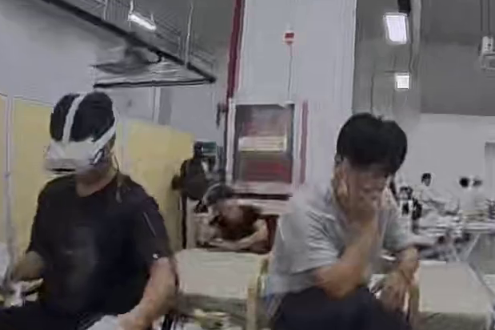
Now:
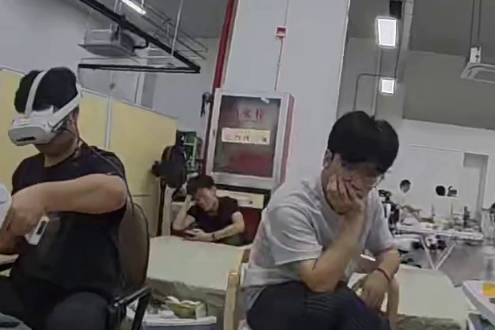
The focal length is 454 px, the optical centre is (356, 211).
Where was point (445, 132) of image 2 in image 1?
[465, 123]
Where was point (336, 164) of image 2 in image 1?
[345, 168]
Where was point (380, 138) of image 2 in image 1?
[387, 139]
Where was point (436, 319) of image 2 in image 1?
[459, 314]
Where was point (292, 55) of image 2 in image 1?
[302, 59]
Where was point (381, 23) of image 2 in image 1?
[390, 19]
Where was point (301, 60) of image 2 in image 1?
[312, 63]
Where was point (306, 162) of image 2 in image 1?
[323, 166]
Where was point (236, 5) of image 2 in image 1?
[242, 14]
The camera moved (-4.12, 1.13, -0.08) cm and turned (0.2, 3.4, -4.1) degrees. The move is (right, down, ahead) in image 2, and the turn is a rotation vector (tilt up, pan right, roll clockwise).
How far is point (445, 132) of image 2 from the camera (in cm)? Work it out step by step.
In image 1: (465, 123)
Lens distortion: small
With the camera's turn undone = (465, 123) rotated by (-0.2, -3.4, 4.1) degrees = (443, 133)
Disparity in x = 443 - 445 = -2 px, too small to triangulate
Estimated depth ≈ 919.1 cm
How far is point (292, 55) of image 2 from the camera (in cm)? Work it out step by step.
In image 1: (302, 59)
Lens distortion: too large to triangulate
Estimated depth ≈ 409.1 cm
